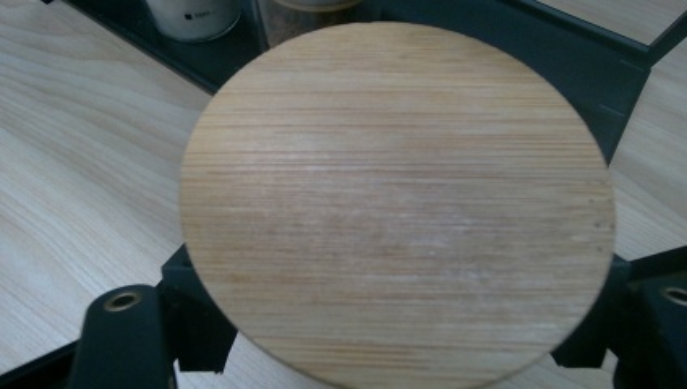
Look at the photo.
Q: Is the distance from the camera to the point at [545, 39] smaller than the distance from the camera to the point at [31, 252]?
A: nope
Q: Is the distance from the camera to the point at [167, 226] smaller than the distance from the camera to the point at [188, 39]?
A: yep
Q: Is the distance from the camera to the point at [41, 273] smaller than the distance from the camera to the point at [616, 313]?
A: nope
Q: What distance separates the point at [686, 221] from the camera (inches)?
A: 8.2
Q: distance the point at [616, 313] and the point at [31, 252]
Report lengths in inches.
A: 9.8
